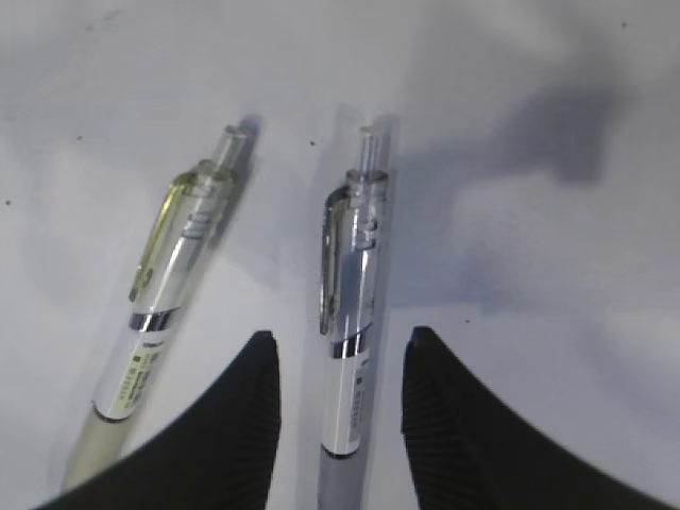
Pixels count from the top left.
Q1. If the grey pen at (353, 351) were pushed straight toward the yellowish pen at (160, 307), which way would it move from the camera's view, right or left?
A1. left

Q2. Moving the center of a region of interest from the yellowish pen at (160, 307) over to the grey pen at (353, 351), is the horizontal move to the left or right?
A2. right

